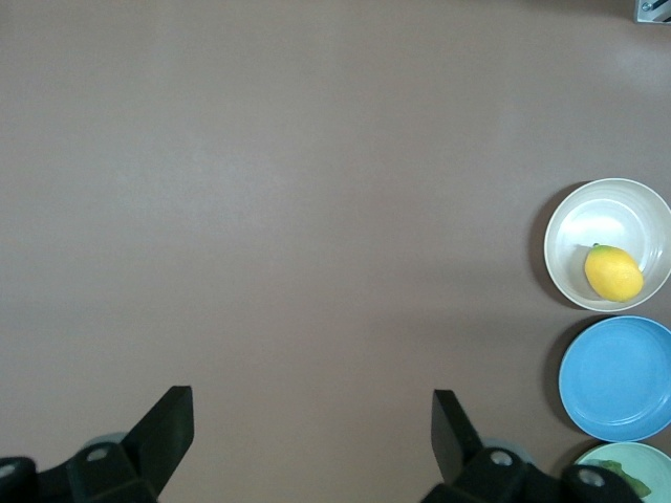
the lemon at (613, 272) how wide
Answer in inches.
3.4 inches

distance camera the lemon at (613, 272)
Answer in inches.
22.1 inches

